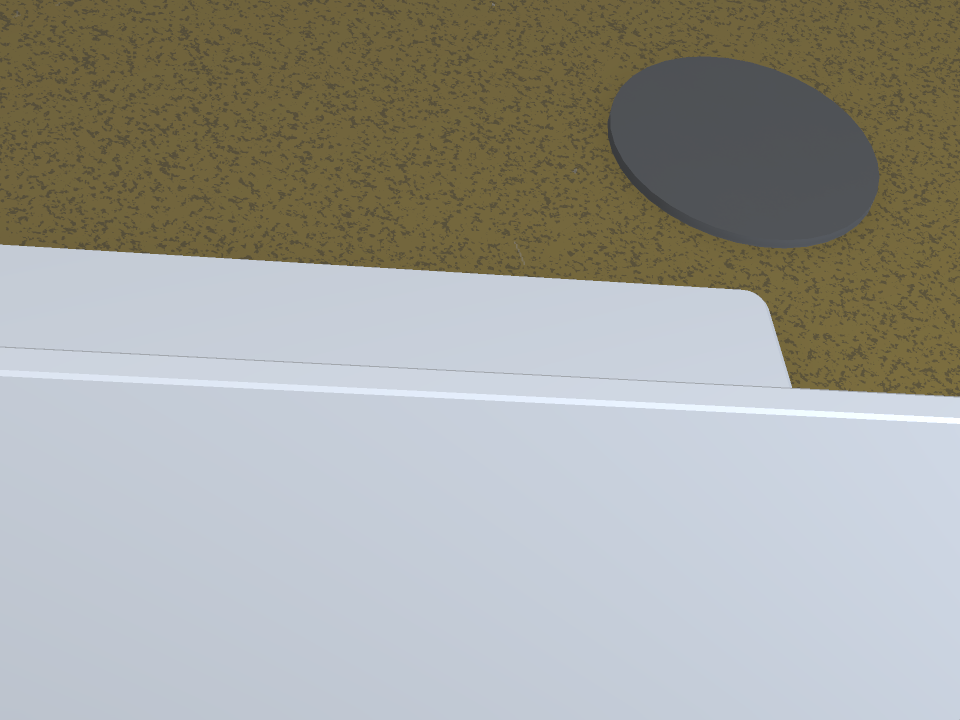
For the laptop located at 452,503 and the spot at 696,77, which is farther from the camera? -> The spot at 696,77
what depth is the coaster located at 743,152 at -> 1.053 metres
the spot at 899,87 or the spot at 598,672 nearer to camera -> The spot at 598,672
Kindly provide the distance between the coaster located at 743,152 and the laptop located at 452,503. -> 0.395 metres
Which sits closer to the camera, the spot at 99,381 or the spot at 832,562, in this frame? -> The spot at 99,381
